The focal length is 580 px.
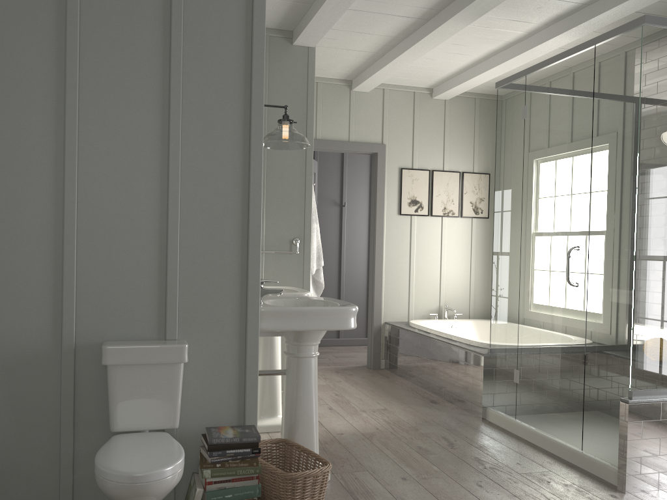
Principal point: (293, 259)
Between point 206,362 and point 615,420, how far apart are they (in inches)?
84.0

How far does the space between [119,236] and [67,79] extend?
2.11ft

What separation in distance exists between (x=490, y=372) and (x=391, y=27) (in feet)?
8.41

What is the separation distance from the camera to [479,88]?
18.6 ft

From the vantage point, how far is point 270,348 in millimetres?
3687

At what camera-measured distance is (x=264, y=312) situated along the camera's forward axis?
8.69 ft

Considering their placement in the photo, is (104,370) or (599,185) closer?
(104,370)

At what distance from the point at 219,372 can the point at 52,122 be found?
121 centimetres

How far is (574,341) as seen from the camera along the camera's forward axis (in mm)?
3259

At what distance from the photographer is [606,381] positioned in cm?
303

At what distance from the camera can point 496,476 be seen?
302 cm

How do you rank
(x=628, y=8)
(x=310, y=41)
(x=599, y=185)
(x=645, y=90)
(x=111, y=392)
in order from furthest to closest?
(x=310, y=41) → (x=628, y=8) → (x=599, y=185) → (x=645, y=90) → (x=111, y=392)

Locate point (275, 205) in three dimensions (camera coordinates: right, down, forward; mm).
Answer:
(-134, -400, 4295)

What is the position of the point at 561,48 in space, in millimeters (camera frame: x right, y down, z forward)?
(2103, -1651, 4514)

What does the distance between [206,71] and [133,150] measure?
1.48ft

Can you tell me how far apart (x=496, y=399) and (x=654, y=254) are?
4.97 feet

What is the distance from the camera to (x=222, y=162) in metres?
2.43

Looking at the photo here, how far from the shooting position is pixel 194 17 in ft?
7.81

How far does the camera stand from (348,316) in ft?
9.06

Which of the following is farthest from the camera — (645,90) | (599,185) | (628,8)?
(628,8)

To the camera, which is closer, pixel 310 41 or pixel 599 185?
pixel 599 185

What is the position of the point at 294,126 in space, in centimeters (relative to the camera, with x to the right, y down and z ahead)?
(1, -99, 432)

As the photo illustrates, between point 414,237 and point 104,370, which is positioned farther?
point 414,237
